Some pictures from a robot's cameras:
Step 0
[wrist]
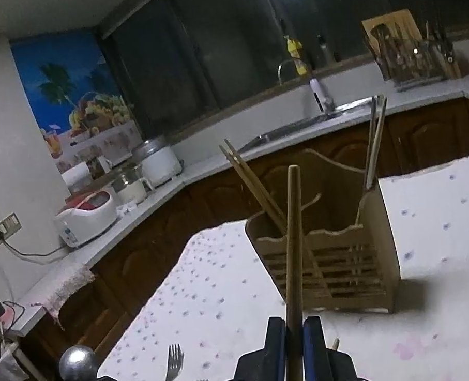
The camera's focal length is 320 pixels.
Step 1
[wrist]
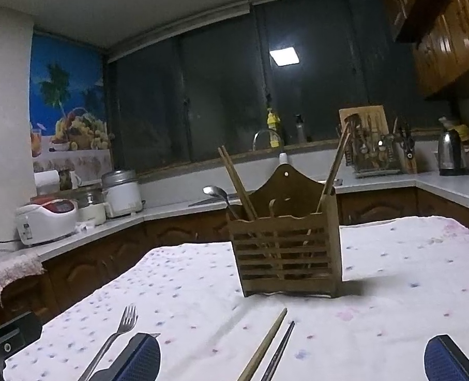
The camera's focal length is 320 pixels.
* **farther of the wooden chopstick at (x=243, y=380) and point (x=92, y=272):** point (x=92, y=272)
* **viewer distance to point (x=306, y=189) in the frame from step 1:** 47 centimeters
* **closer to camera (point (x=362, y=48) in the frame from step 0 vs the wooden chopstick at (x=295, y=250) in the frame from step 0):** the wooden chopstick at (x=295, y=250) in the frame from step 0
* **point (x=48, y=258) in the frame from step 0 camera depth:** 149 centimeters
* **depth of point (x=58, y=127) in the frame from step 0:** 189 centimeters
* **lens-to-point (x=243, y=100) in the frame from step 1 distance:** 229 centimeters
